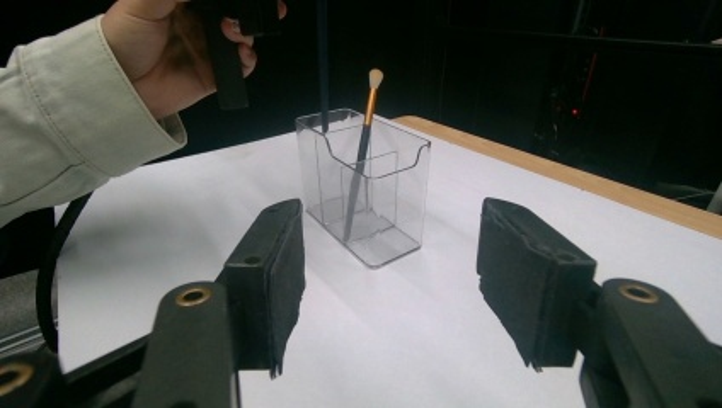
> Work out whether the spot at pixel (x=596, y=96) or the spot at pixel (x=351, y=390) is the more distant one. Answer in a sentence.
From the camera's viewpoint, the farther of the spot at pixel (x=596, y=96) and the spot at pixel (x=351, y=390) is the spot at pixel (x=596, y=96).
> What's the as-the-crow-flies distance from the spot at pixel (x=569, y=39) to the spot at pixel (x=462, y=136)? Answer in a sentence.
The spot at pixel (x=569, y=39) and the spot at pixel (x=462, y=136) sit about 74.1cm from each other.
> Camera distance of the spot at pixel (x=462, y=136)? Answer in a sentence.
In this image, the depth of the spot at pixel (x=462, y=136) is roughly 64.0cm.
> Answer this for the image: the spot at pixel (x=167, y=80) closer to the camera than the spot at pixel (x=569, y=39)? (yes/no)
yes
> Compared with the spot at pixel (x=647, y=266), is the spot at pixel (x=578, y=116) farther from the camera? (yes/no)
yes
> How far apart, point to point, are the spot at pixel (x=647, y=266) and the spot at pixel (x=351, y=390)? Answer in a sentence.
The segment joining the spot at pixel (x=647, y=266) and the spot at pixel (x=351, y=390) has a length of 27.2cm.
